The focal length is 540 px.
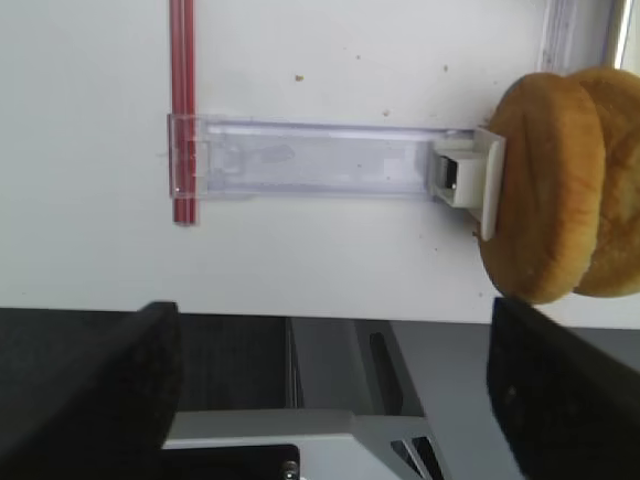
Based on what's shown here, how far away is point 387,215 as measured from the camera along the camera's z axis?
0.264 meters

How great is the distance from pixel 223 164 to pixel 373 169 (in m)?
0.071

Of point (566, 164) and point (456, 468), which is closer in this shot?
point (566, 164)

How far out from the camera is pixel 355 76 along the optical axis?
9.59 inches

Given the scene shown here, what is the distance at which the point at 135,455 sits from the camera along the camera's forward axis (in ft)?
0.325

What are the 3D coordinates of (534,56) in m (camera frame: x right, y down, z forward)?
(0.098, -0.084, 0.243)

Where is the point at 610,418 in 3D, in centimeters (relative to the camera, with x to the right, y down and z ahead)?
(3.9, 2.4, 7.3)

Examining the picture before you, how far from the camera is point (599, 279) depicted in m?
0.207

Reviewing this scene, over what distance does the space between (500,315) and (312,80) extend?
164 millimetres

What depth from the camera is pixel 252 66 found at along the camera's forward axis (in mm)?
241

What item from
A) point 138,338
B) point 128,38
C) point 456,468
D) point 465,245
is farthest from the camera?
point 456,468

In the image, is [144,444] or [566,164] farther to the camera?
[566,164]

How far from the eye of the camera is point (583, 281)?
21.3cm

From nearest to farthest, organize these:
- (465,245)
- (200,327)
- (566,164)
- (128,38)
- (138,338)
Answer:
(138,338), (566,164), (128,38), (465,245), (200,327)

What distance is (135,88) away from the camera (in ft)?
0.799

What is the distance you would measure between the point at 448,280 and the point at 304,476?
0.122m

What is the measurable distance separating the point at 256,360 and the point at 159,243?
874 millimetres

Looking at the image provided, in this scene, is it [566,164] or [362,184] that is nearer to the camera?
[566,164]

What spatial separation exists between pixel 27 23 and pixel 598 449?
259 mm

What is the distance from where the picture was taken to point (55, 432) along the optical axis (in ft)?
0.236

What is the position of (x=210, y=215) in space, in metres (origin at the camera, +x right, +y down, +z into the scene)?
(-0.053, -0.012, 0.263)

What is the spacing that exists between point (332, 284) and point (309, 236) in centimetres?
2.8

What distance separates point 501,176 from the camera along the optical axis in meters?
0.208
